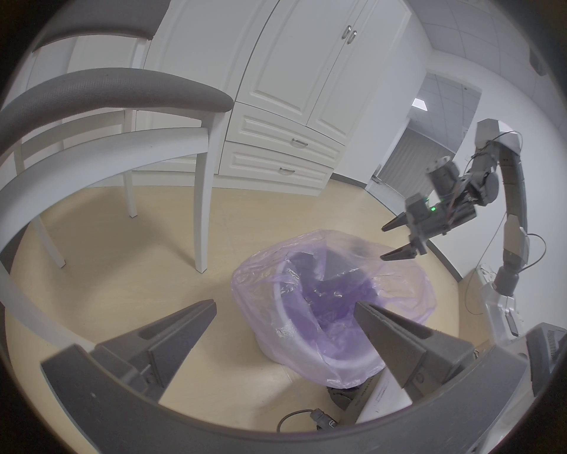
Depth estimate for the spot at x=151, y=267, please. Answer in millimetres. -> 353 mm
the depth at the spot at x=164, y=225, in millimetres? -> 480 mm
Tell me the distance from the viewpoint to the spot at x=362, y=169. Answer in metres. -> 2.089 m
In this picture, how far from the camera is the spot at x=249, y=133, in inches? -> 25.6 in
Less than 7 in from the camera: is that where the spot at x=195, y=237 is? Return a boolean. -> False
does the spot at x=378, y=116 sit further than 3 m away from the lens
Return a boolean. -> False
